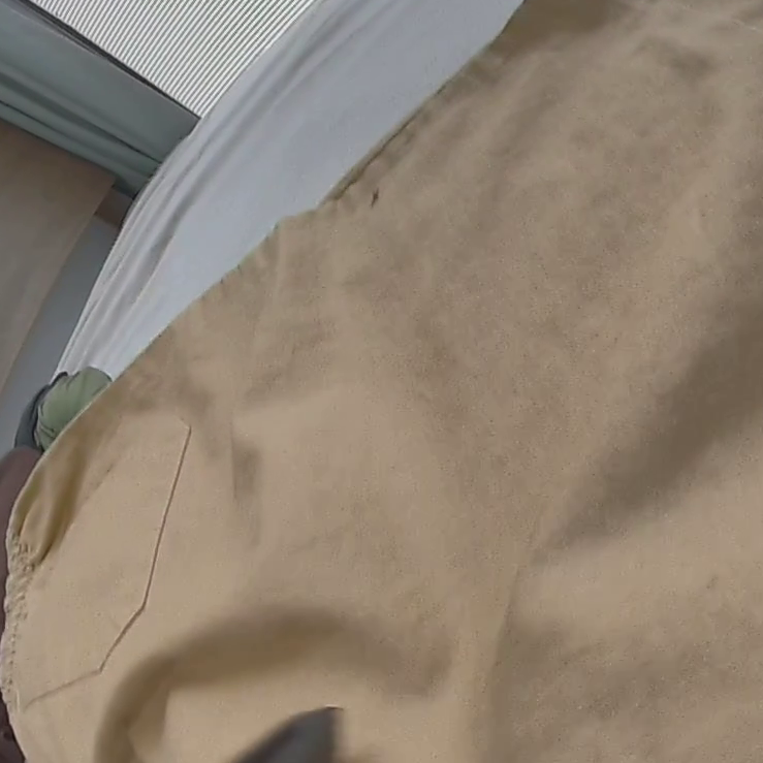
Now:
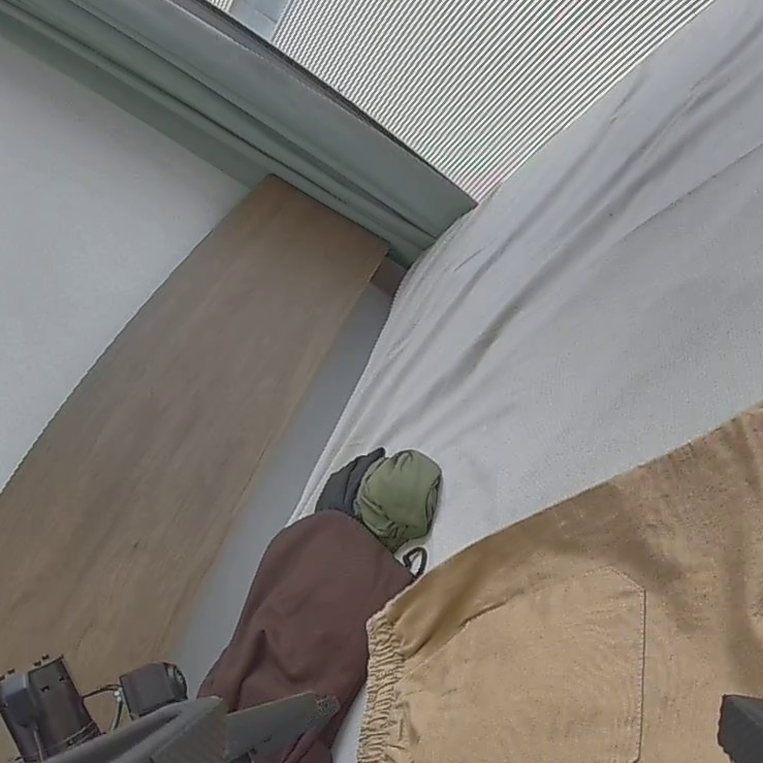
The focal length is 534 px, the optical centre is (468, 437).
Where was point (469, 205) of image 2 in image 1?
[194, 124]
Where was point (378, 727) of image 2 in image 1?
[10, 645]
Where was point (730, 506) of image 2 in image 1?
[255, 312]
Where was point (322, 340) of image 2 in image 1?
[42, 282]
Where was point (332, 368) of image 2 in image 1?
[55, 311]
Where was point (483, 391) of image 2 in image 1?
[152, 291]
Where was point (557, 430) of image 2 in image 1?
[187, 304]
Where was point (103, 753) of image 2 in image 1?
on the gripper
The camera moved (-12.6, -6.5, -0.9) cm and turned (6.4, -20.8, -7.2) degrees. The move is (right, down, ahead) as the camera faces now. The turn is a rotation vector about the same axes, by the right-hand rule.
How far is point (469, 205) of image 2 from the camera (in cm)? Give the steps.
Same point in image 1: (194, 124)
Lens distortion: too large to triangulate
Estimated depth ~ 130.9 cm
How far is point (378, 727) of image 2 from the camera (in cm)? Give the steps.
Same point in image 1: (10, 645)
Lens distortion: too large to triangulate
Estimated depth ~ 32.6 cm
